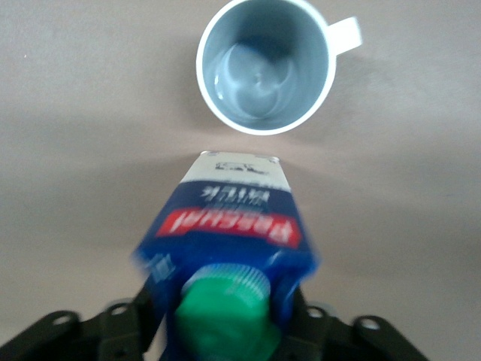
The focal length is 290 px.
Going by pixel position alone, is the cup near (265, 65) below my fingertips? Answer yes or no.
no

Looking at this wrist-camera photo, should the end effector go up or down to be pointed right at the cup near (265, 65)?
up

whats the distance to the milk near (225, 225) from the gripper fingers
approximately 0.064 meters

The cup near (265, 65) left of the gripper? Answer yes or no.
no

